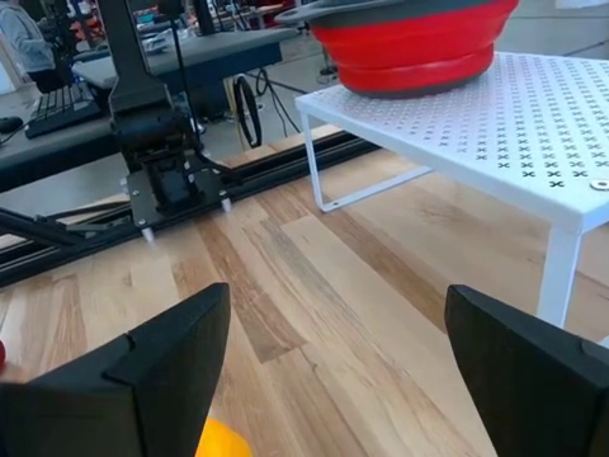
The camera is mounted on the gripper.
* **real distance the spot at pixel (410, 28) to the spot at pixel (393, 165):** 25.9 centimetres
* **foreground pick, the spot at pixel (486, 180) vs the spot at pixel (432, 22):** the spot at pixel (486, 180)
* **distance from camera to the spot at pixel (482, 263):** 36.5 centimetres
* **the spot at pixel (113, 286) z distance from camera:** 44.3 centimetres
